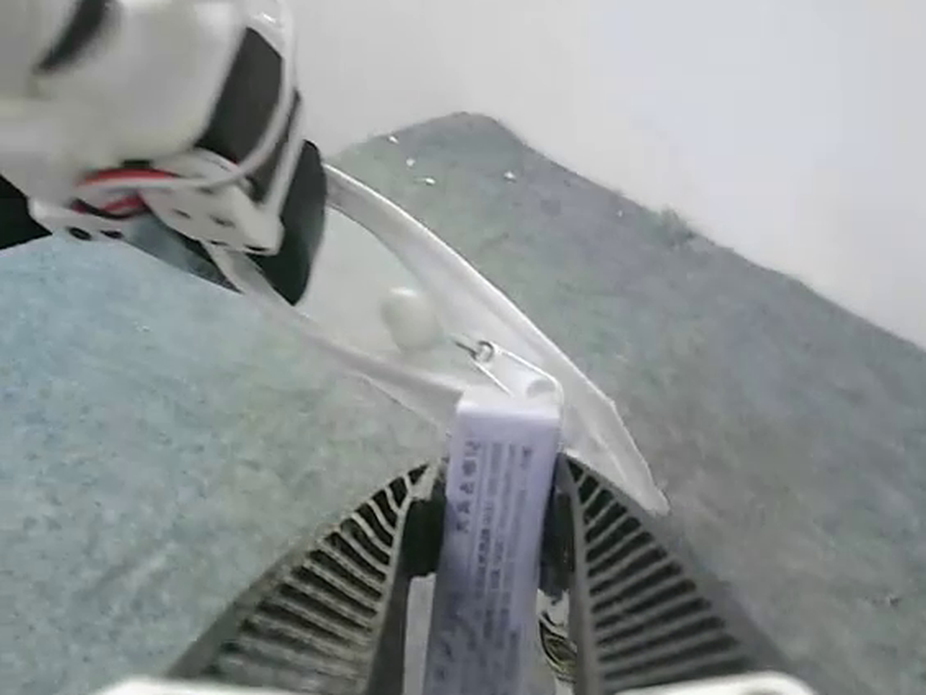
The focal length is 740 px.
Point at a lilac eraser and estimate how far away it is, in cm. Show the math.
Pixel: (490, 566)
Edge pixels: (439, 552), (537, 563)
Size in the image = sqrt((537 - 439)**2 + (563 - 552)**2) = 99 px
Physical size ~ 1.6 cm
Distance from the camera = focal length * physical size / size in the image = 740 * 1.6 / 99 = 12.0 cm
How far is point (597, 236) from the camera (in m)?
0.533
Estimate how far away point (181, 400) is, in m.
0.394
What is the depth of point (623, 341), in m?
0.442
